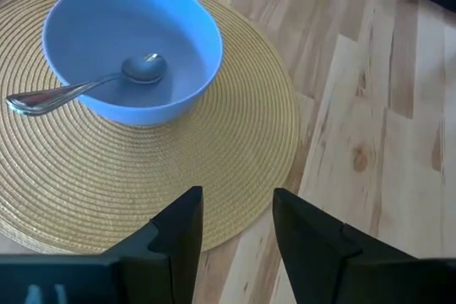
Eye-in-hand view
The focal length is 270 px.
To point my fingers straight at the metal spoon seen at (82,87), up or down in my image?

up

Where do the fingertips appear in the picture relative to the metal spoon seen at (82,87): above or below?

below

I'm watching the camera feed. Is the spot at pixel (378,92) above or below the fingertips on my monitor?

above

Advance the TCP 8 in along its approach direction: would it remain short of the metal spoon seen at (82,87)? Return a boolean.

false

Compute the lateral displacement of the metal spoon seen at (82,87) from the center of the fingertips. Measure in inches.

left by 4.4 in

